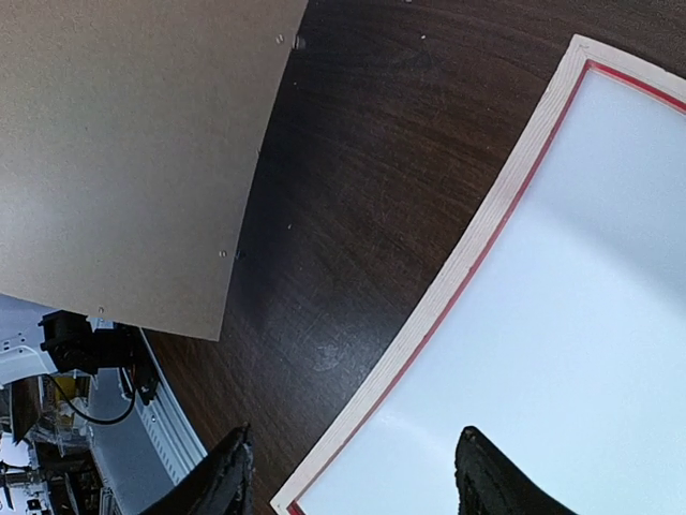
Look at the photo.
The horizontal offset in the image from the tool tip to the board located at (543, 338) is 10.9 centimetres right.
The along-axis distance from the fingertips to the board located at (543, 338) works out to 8.6 centimetres.
